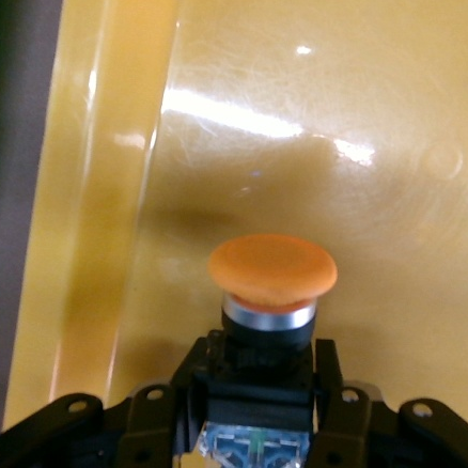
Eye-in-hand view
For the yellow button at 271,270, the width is 3.8 centimetres.
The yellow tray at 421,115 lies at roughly 15.6 centimetres from the camera.
